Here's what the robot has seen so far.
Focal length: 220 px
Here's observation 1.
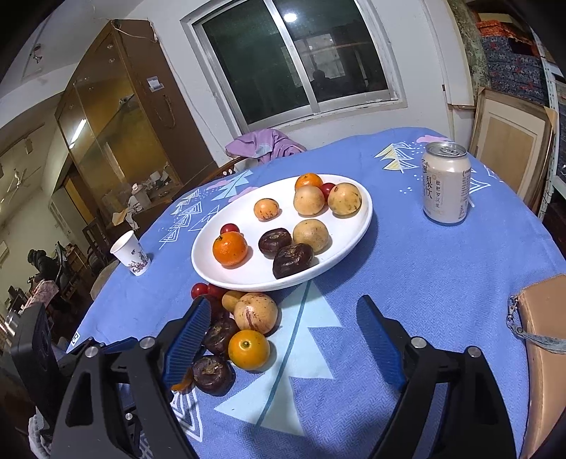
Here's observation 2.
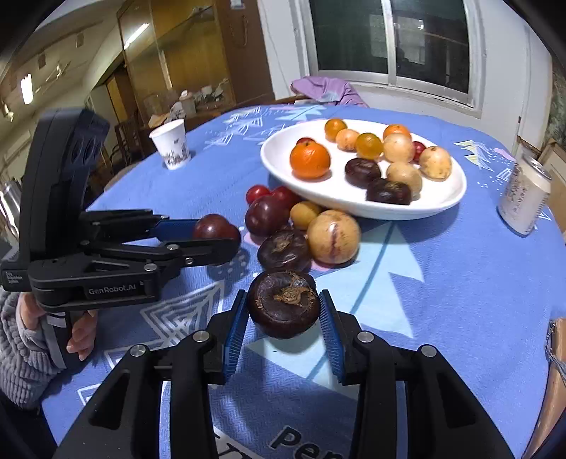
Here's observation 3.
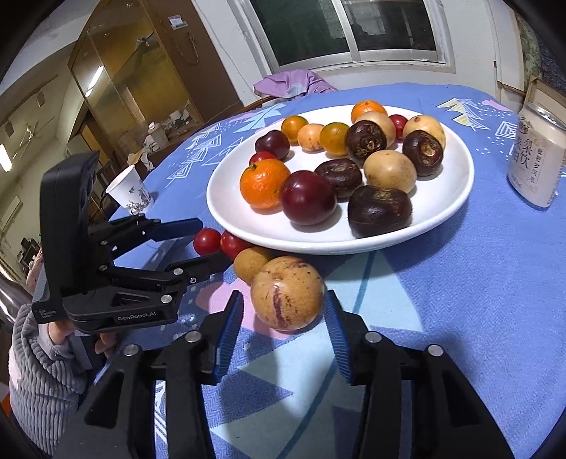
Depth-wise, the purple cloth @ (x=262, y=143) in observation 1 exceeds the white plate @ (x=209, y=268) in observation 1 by 815 mm.
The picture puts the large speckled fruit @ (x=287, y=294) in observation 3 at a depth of 111 mm.
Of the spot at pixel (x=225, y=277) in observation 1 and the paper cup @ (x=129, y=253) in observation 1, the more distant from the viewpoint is the paper cup @ (x=129, y=253) in observation 1.
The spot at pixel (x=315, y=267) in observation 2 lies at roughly 176 mm from the camera.
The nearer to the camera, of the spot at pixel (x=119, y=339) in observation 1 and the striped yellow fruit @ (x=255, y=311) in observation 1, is the striped yellow fruit @ (x=255, y=311) in observation 1.
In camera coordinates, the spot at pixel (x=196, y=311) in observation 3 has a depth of 160 mm.
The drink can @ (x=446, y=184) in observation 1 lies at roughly 184 mm from the camera.
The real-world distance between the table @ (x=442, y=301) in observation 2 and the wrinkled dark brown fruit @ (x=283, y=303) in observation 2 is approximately 127 mm.
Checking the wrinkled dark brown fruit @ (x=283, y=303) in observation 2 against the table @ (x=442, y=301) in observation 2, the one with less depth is the wrinkled dark brown fruit.
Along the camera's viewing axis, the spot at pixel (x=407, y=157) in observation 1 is 366 mm out.
